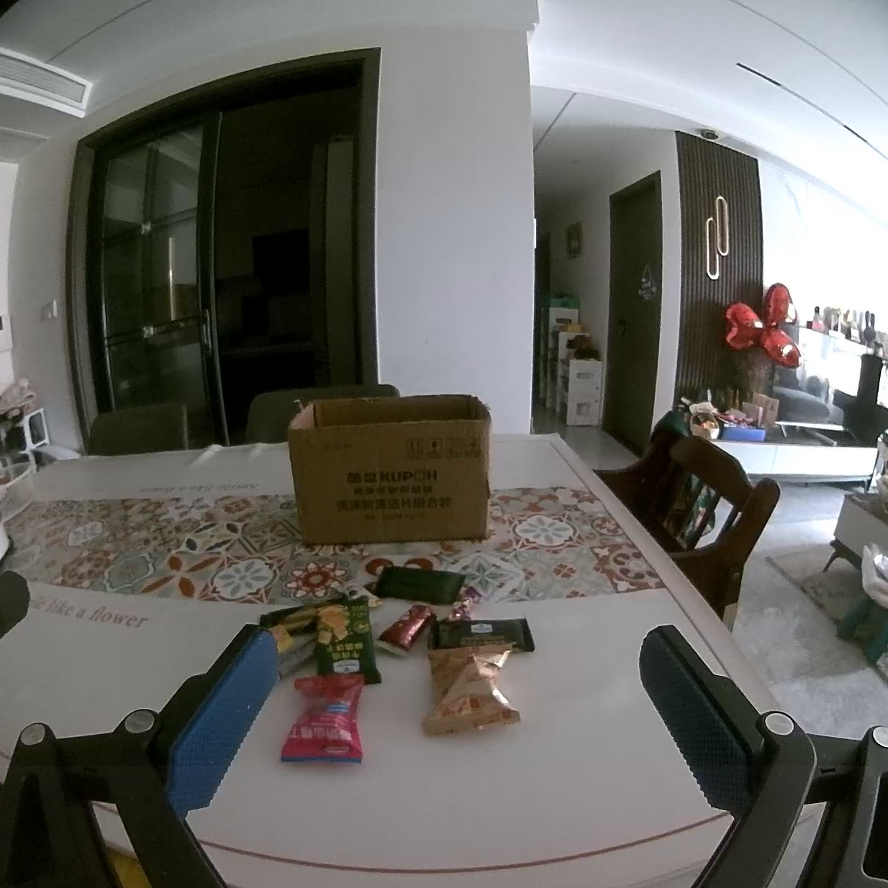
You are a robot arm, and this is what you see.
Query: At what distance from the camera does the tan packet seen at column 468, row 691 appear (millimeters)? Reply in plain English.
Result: The tan packet seen at column 468, row 691 appears at a camera distance of 288 millimeters.
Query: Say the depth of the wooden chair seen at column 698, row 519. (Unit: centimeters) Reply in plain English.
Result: The distance from the camera to the wooden chair seen at column 698, row 519 is 73.1 centimeters.
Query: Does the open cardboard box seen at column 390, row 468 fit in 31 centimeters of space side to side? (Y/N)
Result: Y
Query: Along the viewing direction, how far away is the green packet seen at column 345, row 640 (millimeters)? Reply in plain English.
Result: The green packet seen at column 345, row 640 sits 347 millimeters from the camera.
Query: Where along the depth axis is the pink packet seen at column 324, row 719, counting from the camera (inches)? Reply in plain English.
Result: The range from the camera to the pink packet seen at column 324, row 719 is 10.6 inches.
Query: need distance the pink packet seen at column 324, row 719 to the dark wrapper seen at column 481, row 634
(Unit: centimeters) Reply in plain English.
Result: From the pink packet seen at column 324, row 719 to the dark wrapper seen at column 481, row 634 it is 15.6 centimeters.
